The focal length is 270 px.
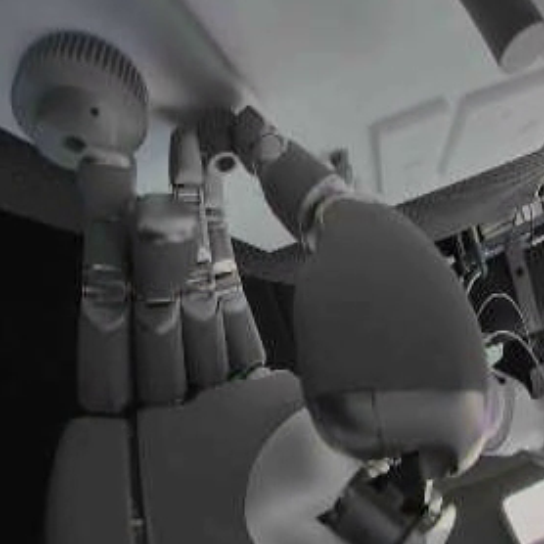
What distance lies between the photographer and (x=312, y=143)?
153 millimetres

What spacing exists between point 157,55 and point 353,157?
0.140m

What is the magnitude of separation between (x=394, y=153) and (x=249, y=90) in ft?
0.375

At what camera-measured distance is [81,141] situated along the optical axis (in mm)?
84

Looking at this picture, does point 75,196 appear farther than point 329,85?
Yes

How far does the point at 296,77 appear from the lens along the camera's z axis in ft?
0.304

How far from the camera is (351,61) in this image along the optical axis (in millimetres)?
89

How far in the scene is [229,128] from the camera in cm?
11.3

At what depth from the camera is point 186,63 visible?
0.087 m

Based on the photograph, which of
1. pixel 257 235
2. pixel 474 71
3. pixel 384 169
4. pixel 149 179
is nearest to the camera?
pixel 474 71

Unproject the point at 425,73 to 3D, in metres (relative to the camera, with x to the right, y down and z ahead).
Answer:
(0.080, -0.079, 0.105)

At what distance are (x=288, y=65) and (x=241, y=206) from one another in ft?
0.443

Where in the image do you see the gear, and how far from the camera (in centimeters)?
(79, 92), 6.8 centimeters

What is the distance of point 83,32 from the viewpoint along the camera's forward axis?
6.1 cm

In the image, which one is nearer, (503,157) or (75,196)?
(75,196)

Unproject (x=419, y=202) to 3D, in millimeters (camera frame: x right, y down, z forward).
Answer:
(191, -67, 302)

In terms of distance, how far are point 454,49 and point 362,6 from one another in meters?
0.062

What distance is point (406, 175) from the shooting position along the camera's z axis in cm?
20.5
